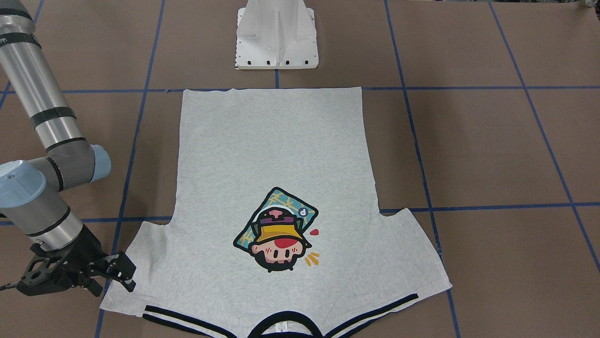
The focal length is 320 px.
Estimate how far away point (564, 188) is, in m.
0.91
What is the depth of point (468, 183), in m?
0.89
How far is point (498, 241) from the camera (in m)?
0.83
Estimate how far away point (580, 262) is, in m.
0.81
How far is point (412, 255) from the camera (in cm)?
80.5
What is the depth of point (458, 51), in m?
1.11
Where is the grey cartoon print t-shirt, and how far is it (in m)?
(276, 226), 0.814 m
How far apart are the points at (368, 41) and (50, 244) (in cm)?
103.0
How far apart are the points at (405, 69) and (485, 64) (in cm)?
27.9
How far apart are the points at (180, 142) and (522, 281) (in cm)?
95.0
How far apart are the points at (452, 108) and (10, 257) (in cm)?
124.3
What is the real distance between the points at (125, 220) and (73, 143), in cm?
23.6
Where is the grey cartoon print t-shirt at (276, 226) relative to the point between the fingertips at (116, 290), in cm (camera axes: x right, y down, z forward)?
33.6, -11.6, 12.0
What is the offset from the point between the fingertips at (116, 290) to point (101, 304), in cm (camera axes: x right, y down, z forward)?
-4.7, 4.1, 2.6
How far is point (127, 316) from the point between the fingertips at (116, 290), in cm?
7.1
